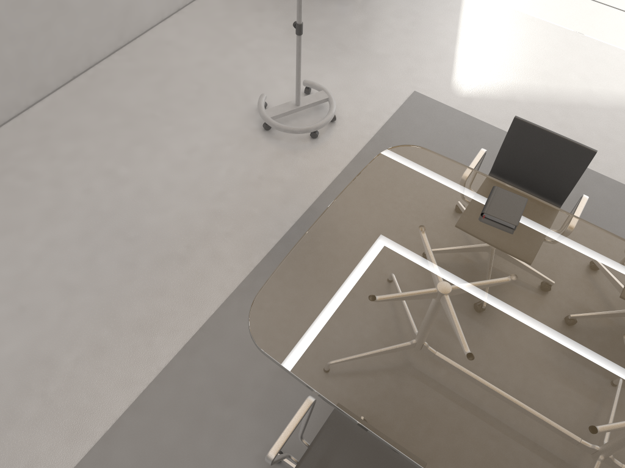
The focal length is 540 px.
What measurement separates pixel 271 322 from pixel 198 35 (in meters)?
3.09

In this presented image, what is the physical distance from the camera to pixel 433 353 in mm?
2037

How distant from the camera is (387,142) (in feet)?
12.2

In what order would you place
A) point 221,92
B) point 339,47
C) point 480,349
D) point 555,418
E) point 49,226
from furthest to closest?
point 339,47, point 221,92, point 49,226, point 480,349, point 555,418

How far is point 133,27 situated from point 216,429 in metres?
3.20

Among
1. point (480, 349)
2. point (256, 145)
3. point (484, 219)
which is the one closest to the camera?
point (480, 349)

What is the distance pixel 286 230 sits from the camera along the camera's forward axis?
325 cm

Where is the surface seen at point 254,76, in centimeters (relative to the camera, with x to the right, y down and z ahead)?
(-43, -119, 408)

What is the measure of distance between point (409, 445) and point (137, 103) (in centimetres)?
304

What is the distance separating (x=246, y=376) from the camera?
2.70 meters

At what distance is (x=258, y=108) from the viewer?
3722mm

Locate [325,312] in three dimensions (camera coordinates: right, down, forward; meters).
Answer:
(0.05, 0.31, 2.12)

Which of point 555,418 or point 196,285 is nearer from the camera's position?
point 555,418

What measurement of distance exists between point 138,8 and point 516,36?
3.06 metres

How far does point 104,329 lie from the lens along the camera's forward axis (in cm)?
283

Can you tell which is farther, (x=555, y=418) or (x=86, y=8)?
(x=86, y=8)

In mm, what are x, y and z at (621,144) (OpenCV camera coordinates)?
(2158, -625, 3786)

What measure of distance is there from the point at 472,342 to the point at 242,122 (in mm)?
2360

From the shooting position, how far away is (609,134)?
3.84 meters

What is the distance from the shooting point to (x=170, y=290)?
2.98 m

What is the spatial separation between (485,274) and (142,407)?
171 cm

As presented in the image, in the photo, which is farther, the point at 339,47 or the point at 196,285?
the point at 339,47

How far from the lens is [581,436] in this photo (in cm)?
188
